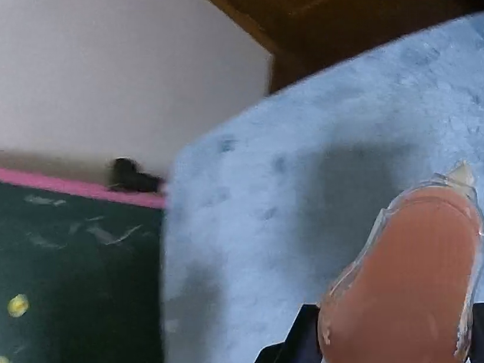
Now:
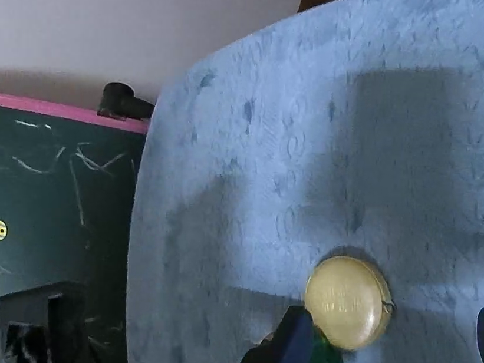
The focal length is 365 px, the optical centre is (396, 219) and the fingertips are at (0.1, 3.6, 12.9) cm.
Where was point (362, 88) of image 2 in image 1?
[383, 133]
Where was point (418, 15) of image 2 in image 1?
[416, 69]
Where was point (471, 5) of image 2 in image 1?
[457, 55]
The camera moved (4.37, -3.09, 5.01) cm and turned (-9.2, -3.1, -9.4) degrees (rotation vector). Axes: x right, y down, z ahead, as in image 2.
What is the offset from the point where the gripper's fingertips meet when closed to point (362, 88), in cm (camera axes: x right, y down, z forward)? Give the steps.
Same point in image 1: (383, 133)
Lens distortion: small
Without the rotation = (383, 133) rotated by (9.2, 3.1, 9.4) degrees = (423, 69)
Shift in x = 423 − 362 = 61 px
Pixels from centre = 423 − 396 = 27 px
Depth = (focal length × move right − pixels from centre × move ahead) ÷ shift = (365 × 4.37 − 27 × 5.01) ÷ 61 = (1595.05 − 135.27) ÷ 61 = 1459.78 ÷ 61 = 23.9 cm
Right of the camera ≈ -2.3 cm
Down from the camera ≈ -9.0 cm
Offset = (right, down, depth) − fingertips = (-2.3, -9.0, 23.9) − (0.1, 3.6, 12.9) = (-2.4, -12.6, 11.0) cm
Between the fingers? no
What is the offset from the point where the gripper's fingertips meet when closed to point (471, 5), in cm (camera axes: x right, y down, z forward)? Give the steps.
Same point in image 1: (457, 55)
Lens distortion: significant, but it mostly cancels in the depth
Without the rotation = (457, 55) rotated by (9.2, 3.1, 9.4) degrees = (518, -8)
Shift in x = 518 − 471 = 47 px
Pixels from centre = 518 − 396 = 122 px
Depth = (focal length × move right − pixels from centre × move ahead) ÷ shift = (365 × 4.37 − 122 × 5.01) ÷ 47 = (1595.05 − 611.22) ÷ 47 = 983.83 ÷ 47 = 20.9 cm
Right of the camera ≈ 5.0 cm
Down from the camera ≈ -14.2 cm
Offset = (right, down, depth) − fingertips = (5.0, -14.2, 20.9) − (0.1, 3.6, 12.9) = (4.9, -17.8, 8.0) cm
Between the fingers? no
